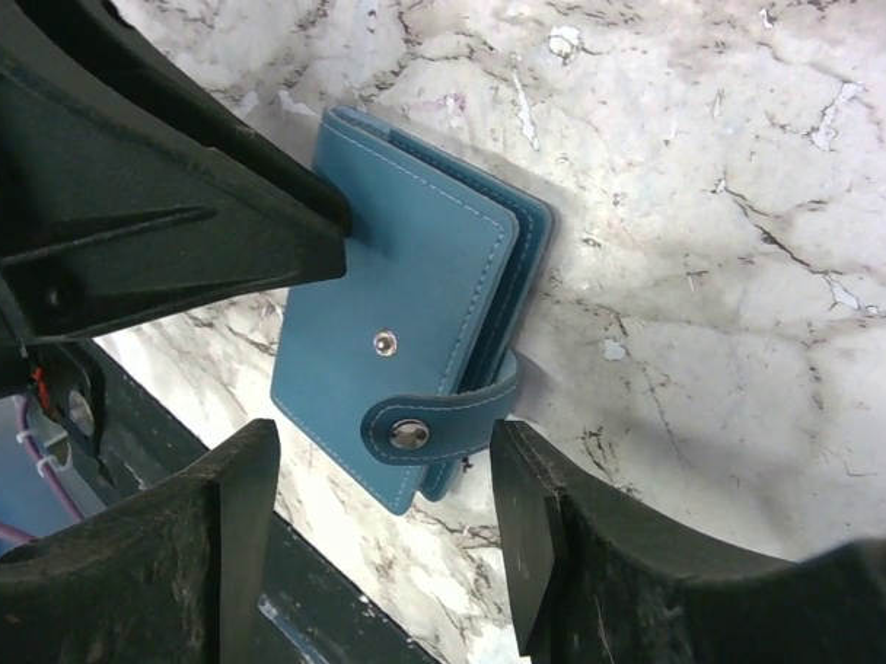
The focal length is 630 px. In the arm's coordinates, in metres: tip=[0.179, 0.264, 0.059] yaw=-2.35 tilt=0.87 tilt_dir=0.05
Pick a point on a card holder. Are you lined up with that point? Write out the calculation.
Card holder: pixel (420, 322)
Where the gripper would land, going straight down: (425, 412)
Offset right in the image ~ -0.014 m
Offset up in the image ~ 0.018 m
Image right, in the arm's axes = (cos(yaw), sin(yaw)) = (cos(-2.35), sin(-2.35)) = (-0.703, -0.711)
Image up, in the arm's axes = (-sin(yaw), cos(yaw)) = (0.711, -0.703)
Move = offset right * image right + offset up * image up = -0.014 * (-0.703, -0.711) + 0.018 * (0.711, -0.703) = (0.023, -0.003) m
Target = tip + move = (0.179, 0.264) + (0.023, -0.003) = (0.202, 0.261) m
Length of the move = sqrt(0.023**2 + (-0.003)**2) = 0.023 m
Lined up (within 0.02 m)? 0.023 >= 0.02, so no
